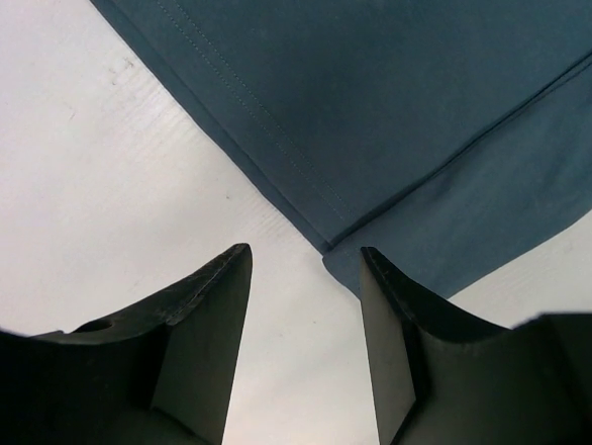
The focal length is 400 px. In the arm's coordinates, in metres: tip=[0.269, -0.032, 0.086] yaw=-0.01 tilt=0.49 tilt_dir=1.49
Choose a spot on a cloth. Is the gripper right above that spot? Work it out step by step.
Cloth: pixel (434, 113)
Where the gripper would land: (304, 189)
Offset right in the image ≈ 0.066 m
Offset up in the image ≈ 0.042 m
Image right, in the arm's axes = (cos(yaw), sin(yaw)) = (cos(-0.01), sin(-0.01)) = (1.000, -0.010)
Image up, in the arm's axes = (-sin(yaw), cos(yaw)) = (0.010, 1.000)
Move = offset right · image right + offset up · image up = 0.066 · (1.000, -0.010) + 0.042 · (0.010, 1.000) = (0.066, 0.041) m
Target = tip + move = (0.269, -0.032) + (0.066, 0.041) = (0.335, 0.009) m
Length of the move = √(0.066² + 0.041²) = 0.078 m
Lined up (within 0.02 m)? 0.078 ≥ 0.02, so no
